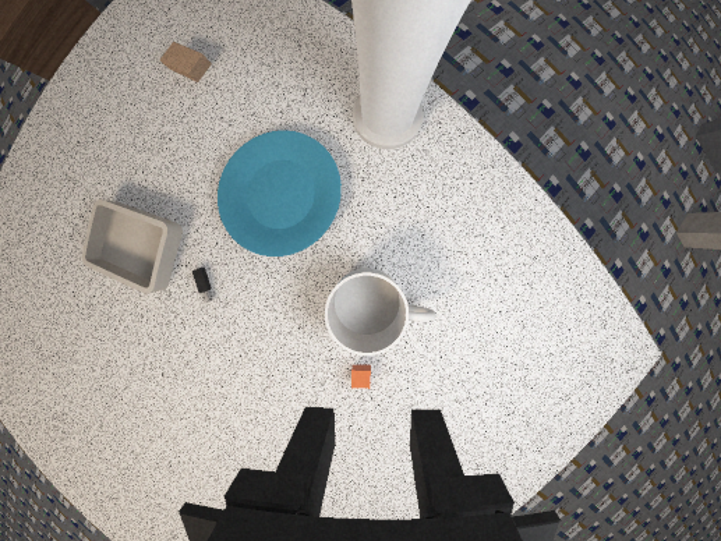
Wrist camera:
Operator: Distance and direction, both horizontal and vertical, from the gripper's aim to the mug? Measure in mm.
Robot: 10 mm left and 4 mm up
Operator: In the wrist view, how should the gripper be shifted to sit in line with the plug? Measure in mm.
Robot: 231 mm left and 46 mm up
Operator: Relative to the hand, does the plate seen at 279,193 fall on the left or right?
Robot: Left
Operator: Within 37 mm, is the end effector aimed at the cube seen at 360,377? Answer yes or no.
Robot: No
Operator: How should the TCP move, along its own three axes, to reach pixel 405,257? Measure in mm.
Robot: 35 mm right, 75 mm up and 303 mm forward
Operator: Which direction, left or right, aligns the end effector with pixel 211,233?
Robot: Left
